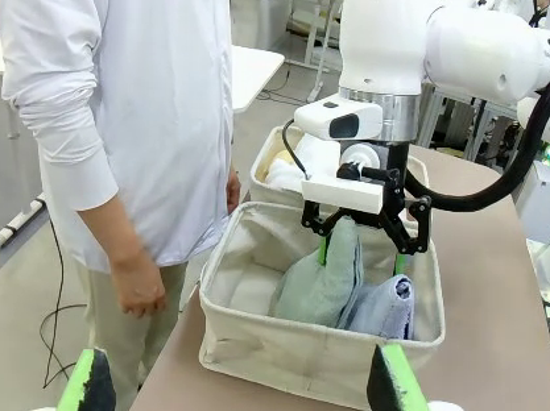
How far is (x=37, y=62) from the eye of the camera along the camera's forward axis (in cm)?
51.1

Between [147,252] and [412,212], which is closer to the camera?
[412,212]

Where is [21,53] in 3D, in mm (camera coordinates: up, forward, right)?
(190, 504, -302)

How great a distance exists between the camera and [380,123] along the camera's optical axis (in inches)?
17.96

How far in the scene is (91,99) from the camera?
2.062 ft

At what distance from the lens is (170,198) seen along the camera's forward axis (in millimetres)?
766

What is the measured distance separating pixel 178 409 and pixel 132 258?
254mm

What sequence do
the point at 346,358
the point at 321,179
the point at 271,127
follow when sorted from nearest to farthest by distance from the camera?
the point at 321,179
the point at 346,358
the point at 271,127

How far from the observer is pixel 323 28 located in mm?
4453

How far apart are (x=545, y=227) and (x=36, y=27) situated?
2549 millimetres

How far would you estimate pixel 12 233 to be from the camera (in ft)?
6.10

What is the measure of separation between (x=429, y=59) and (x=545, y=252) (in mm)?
876

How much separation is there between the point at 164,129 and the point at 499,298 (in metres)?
0.63

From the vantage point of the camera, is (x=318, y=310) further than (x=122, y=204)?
No

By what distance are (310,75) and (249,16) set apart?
30.37 inches

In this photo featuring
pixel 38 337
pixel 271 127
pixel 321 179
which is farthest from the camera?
pixel 271 127

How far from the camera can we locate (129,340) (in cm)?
92.4

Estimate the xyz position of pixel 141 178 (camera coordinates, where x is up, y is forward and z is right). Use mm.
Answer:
(43, 719, -205)

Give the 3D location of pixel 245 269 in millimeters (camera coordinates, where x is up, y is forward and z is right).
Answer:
(-97, 721, -44)

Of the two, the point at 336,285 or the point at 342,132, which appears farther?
the point at 336,285

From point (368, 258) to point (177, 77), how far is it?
0.39 meters

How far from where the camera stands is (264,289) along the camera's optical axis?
69.6cm

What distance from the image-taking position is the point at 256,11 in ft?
12.30
